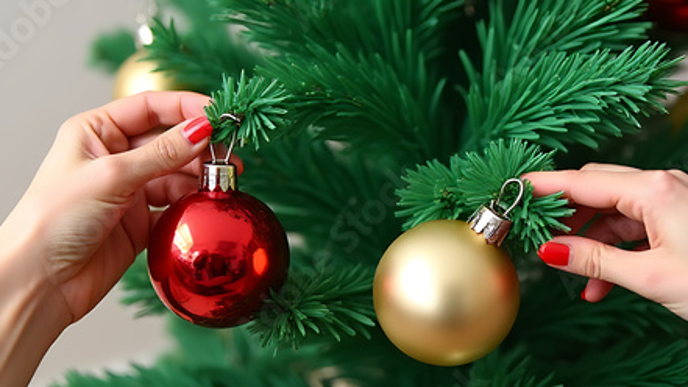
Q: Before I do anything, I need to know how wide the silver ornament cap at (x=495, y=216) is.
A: 1.7 cm
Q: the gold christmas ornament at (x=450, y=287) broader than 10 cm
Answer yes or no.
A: no
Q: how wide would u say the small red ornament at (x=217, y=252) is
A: 6.8 cm
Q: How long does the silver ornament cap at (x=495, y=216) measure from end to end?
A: 3.1 cm
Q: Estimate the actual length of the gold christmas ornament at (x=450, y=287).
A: 9.7 cm
